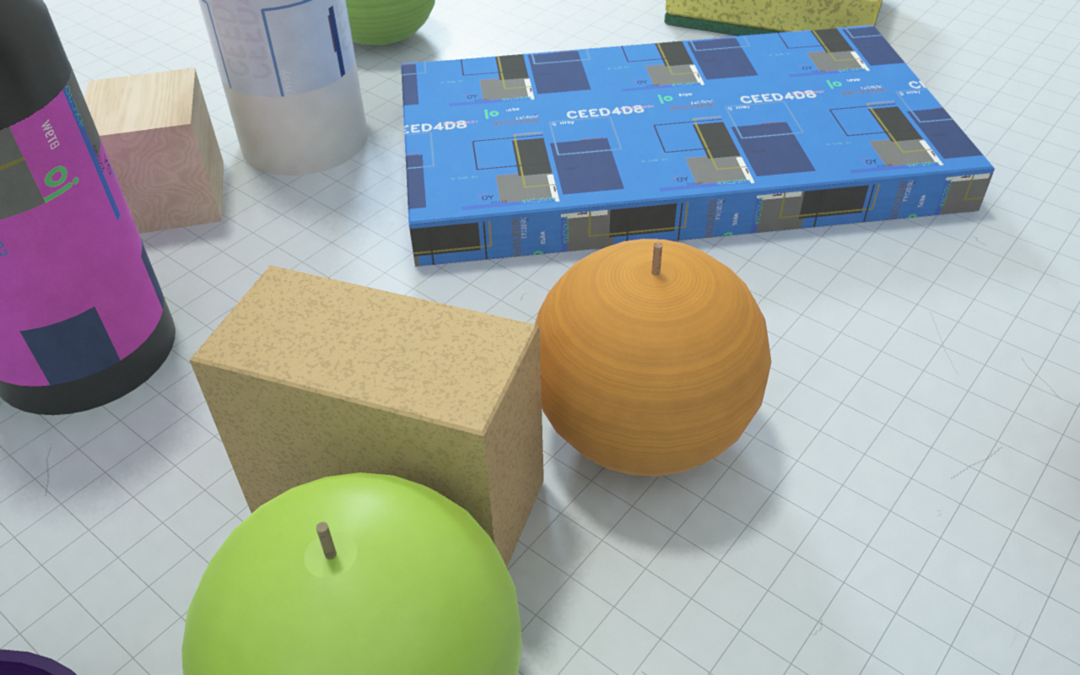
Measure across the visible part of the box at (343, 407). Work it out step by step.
Actual span: about 10.1 cm
Edge pixels: (195, 374), (543, 452)
Span in the image = sqrt((543 - 195)^2 + (452 - 374)^2) = 357 px
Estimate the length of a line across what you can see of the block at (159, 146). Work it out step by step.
Actual span: about 6.6 cm
Edge pixels: (137, 74), (183, 226)
Span in the image = sqrt((183 - 137)^2 + (226 - 74)^2) = 159 px
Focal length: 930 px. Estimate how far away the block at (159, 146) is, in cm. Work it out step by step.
Depth = focal length * actual span / span in the image = 930 * 6.6 / 159 = 38.6 cm
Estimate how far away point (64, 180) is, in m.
0.278
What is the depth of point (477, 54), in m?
0.504
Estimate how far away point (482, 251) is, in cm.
37.5
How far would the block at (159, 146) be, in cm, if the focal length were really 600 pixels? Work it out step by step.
Depth = focal length * actual span / span in the image = 600 * 6.6 / 159 = 24.9 cm
